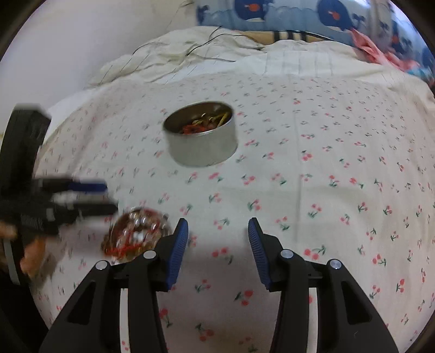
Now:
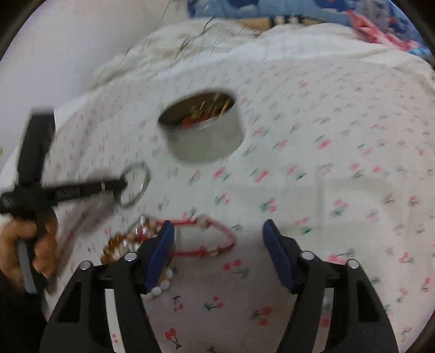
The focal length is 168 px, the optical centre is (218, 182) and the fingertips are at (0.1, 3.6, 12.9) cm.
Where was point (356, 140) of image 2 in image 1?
[338, 154]
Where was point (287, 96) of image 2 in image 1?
[281, 111]
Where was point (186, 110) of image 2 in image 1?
[188, 118]
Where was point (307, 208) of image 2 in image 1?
[287, 209]
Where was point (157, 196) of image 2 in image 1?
[157, 192]
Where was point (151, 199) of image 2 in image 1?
[151, 194]
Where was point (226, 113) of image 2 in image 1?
[224, 124]
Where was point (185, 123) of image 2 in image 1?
[185, 130]
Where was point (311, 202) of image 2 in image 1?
[291, 204]
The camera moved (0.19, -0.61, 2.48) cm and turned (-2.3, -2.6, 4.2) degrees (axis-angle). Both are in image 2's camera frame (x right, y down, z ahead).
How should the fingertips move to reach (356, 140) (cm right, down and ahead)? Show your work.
In image 1: (338, 154)
Lens distortion: too large to triangulate
Depth ~ 12.9 cm
Right of the camera ~ 14.8 cm
Down from the camera ~ -4.5 cm
From the fingertips = (right, down, depth) - fingertips = (14.8, -4.5, 12.9) - (0.1, 3.6, 12.9) = (14.7, -8.1, 0.0) cm
Between the fingers? no
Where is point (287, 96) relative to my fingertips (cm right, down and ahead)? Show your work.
In image 1: (281, 111)
Lens distortion: too large to triangulate
Depth ~ 21.4 cm
Right of the camera ~ 10.5 cm
Down from the camera ~ -12.9 cm
From the fingertips = (right, down, depth) - fingertips = (10.5, -12.9, 21.4) - (0.1, 3.6, 12.9) = (10.4, -16.5, 8.5) cm
Between the fingers? no
